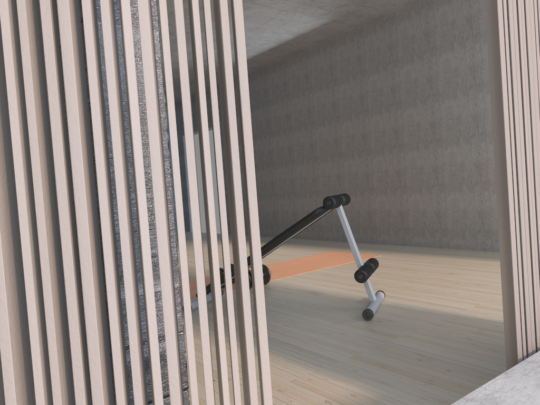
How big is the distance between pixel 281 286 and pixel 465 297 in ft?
4.69

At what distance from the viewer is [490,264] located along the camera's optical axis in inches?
163

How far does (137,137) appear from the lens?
706 millimetres

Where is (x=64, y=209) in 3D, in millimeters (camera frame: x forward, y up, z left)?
(641, -10, 282)

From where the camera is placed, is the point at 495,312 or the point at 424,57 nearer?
the point at 495,312

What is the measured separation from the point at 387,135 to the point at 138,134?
531 cm

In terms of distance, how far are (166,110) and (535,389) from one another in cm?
982

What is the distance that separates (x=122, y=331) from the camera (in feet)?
2.37

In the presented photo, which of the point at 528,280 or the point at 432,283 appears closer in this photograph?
the point at 528,280

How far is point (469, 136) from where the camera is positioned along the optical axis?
488cm

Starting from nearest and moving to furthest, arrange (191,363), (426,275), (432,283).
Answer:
1. (191,363)
2. (432,283)
3. (426,275)

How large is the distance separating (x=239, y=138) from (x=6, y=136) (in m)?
7.71

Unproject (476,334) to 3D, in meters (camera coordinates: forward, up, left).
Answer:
(2.39, -0.68, -1.06)

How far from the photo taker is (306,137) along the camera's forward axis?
6.87 m

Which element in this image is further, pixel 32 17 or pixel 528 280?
pixel 528 280

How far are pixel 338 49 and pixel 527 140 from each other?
16.7 feet

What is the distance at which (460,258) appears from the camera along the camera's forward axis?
4537 mm

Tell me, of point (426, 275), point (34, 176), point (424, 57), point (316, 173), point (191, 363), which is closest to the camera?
point (34, 176)

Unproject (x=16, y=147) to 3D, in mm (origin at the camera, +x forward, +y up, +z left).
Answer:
(608, 72, 329)

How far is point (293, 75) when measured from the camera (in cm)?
699

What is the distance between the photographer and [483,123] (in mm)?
4749

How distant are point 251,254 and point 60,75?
0.43 m

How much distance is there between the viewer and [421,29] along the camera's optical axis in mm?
5225
